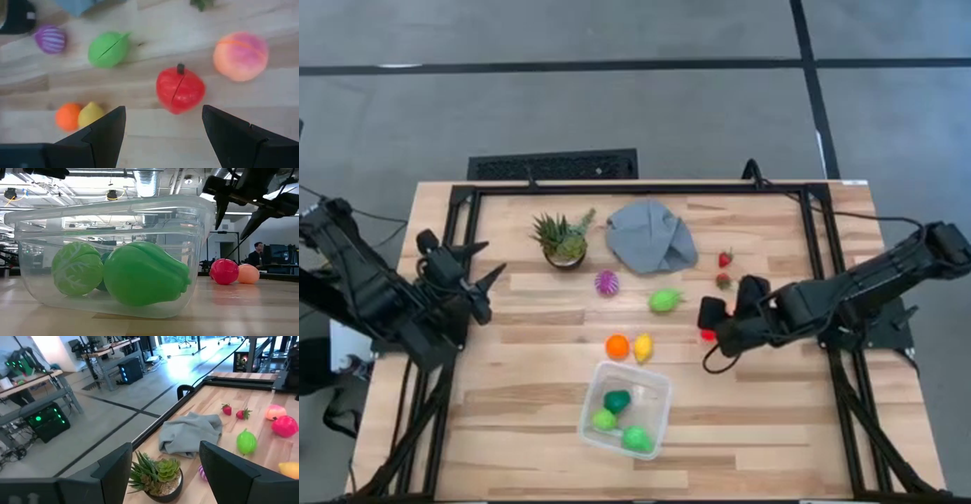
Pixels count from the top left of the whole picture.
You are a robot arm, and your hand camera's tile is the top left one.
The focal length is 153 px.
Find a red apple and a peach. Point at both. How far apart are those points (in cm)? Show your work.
Red apple: at (179, 90), depth ≈ 16.9 cm
Peach: at (240, 55), depth ≈ 15.1 cm
Offset in the image plane ≈ 6.7 cm
Depth offset = 16.9 − 15.1 = 1.8 cm
Total distance = √(offset in the image plane² + depth offset²) = √(6.7² + 1.8²) = 6.9 cm
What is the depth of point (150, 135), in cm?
24.3
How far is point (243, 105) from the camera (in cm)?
18.9
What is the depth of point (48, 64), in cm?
33.0
